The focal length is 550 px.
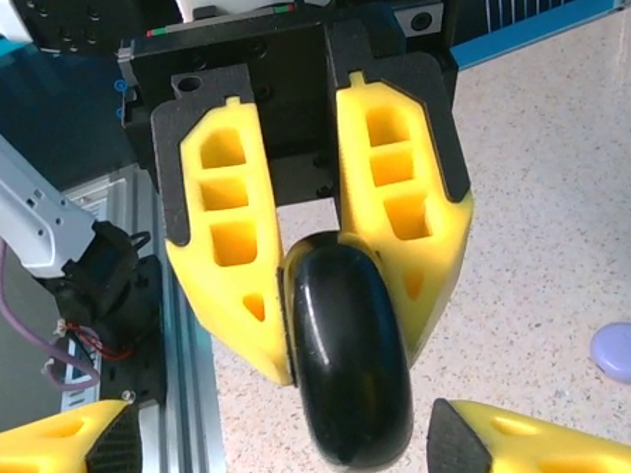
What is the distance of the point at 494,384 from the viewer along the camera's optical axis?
471mm

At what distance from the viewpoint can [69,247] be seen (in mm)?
480

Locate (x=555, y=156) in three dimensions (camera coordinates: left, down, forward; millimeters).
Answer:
(-262, -89, 620)

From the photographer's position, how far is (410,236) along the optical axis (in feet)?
0.421

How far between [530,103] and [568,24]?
0.616 feet

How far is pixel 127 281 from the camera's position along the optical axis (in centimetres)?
55.9

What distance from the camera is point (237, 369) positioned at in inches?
21.33

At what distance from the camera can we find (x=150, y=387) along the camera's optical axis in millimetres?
542

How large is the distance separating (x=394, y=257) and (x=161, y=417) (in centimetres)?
47.2

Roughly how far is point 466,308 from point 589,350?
0.105 meters

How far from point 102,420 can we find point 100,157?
796 mm

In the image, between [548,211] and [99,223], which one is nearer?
[99,223]

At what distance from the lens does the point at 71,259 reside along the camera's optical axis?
48.2cm

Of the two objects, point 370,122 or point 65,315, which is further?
point 65,315

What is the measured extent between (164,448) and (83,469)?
18.90 inches

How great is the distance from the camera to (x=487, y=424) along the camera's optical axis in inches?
3.20

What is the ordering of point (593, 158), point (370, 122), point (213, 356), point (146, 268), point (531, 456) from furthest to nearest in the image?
point (146, 268)
point (593, 158)
point (213, 356)
point (370, 122)
point (531, 456)

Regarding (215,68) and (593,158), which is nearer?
(215,68)

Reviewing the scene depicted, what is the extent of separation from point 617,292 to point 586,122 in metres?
0.234

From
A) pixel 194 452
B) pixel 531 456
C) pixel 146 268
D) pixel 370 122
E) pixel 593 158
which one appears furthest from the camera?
pixel 146 268

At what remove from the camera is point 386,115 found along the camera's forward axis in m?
0.132

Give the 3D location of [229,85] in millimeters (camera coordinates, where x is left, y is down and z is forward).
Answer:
(22, -38, 136)

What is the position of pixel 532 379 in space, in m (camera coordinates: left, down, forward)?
(-0.177, 0.116, 0.466)
